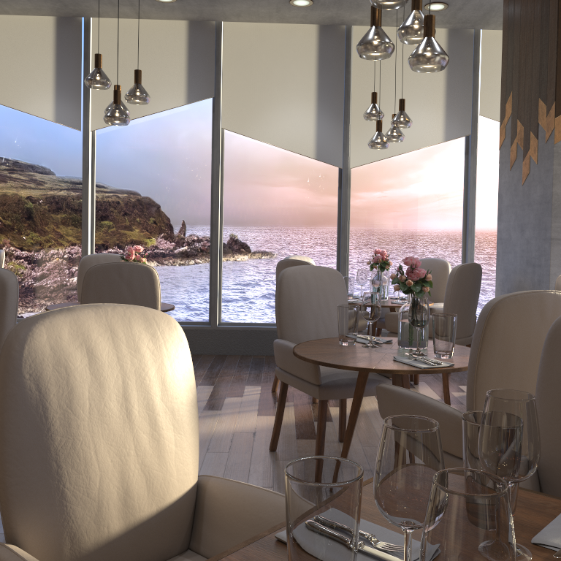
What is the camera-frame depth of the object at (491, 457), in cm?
109.9
